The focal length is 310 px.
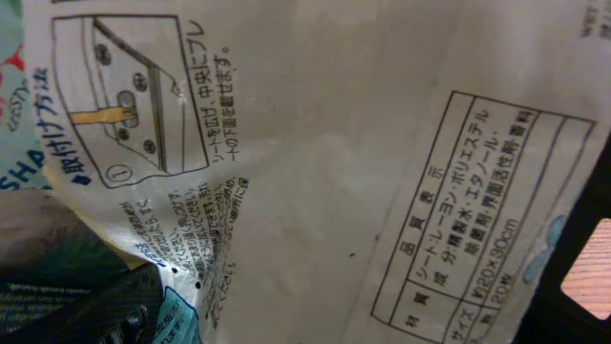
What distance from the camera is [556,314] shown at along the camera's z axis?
0.063 m

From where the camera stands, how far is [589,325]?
5.9 cm

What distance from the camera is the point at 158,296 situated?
0.308 ft

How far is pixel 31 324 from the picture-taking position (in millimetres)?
59

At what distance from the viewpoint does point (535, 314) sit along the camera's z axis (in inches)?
2.53

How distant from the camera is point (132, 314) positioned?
8.0 cm

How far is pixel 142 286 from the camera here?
0.279ft

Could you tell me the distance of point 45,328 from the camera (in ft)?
0.191

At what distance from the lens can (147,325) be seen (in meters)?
0.087
